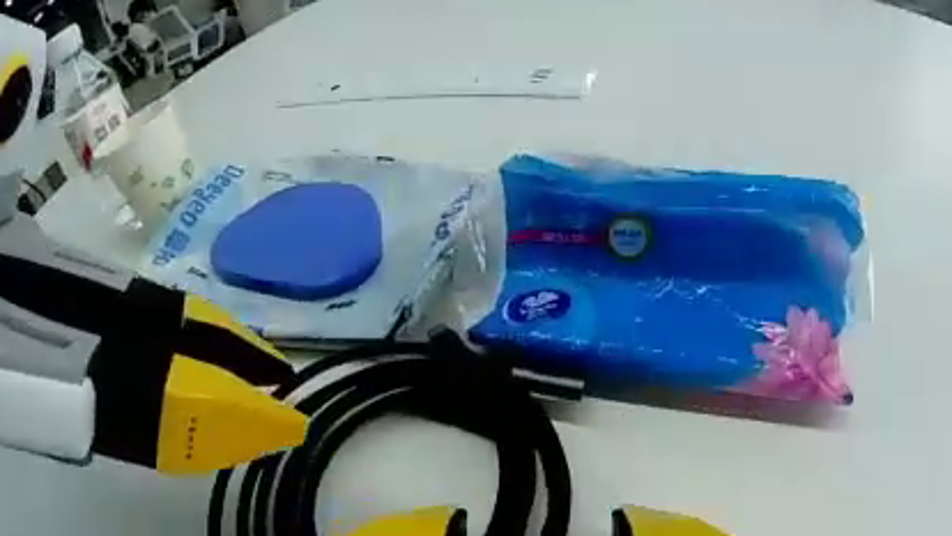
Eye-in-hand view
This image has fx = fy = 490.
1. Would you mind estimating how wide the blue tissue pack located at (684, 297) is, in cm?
Around 7.9 cm.
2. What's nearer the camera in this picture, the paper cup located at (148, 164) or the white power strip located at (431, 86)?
The paper cup.
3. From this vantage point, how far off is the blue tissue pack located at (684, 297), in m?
Around 0.172 m.
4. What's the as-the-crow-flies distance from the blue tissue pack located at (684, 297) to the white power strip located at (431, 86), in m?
Around 0.305 m.
